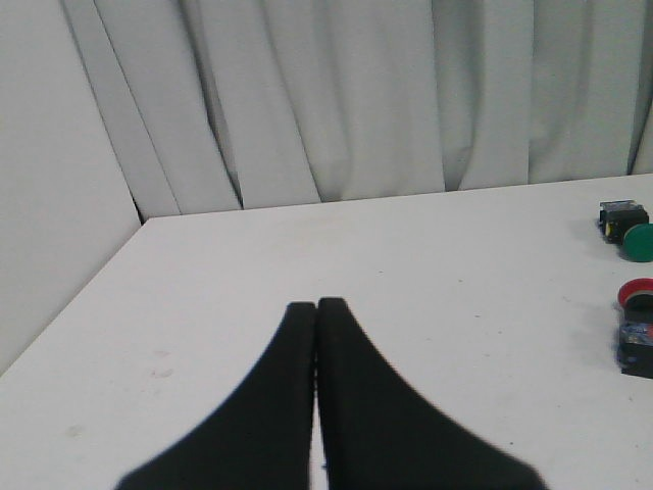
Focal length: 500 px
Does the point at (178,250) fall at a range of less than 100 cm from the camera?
yes
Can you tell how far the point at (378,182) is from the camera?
approx. 69.2 cm
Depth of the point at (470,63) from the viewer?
approx. 59.5 cm
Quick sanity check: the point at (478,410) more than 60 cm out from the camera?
no
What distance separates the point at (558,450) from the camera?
approx. 33.6 cm
